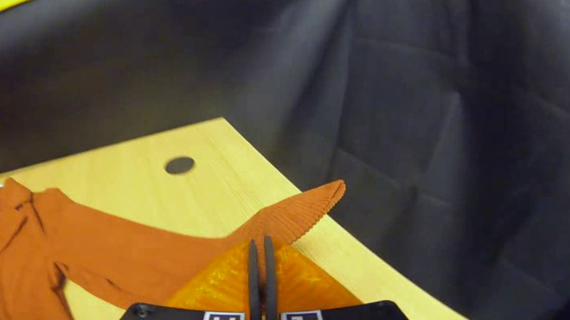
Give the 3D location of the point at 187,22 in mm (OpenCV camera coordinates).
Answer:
(-181, -293, 396)

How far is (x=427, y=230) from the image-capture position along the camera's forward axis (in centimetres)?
66.1

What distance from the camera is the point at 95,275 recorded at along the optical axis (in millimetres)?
206

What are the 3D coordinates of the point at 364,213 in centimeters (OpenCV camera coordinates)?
(26.7, 20.9, 82.7)

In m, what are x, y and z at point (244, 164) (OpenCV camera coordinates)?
(-0.066, 0.010, 0.421)

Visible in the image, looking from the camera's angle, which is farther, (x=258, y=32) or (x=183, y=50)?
(x=258, y=32)

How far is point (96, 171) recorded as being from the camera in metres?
0.371

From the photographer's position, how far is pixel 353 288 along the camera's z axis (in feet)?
0.769

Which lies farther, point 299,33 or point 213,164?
point 299,33

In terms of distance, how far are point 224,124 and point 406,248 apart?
700 mm

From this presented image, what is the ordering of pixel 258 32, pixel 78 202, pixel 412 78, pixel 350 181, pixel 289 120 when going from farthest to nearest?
pixel 350 181 > pixel 289 120 > pixel 412 78 > pixel 258 32 > pixel 78 202

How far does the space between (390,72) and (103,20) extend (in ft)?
2.206

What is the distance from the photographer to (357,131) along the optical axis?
29.61 inches

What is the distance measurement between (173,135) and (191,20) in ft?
0.882

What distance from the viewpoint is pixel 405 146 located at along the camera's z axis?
654mm

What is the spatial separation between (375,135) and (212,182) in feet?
1.688

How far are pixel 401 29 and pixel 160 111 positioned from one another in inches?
24.65

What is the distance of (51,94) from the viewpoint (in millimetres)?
309

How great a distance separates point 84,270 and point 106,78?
0.373 metres

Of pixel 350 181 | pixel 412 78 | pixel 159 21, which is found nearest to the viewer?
pixel 159 21

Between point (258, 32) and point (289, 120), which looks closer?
point (258, 32)

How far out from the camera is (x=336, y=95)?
744 mm

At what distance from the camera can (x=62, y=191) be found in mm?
309
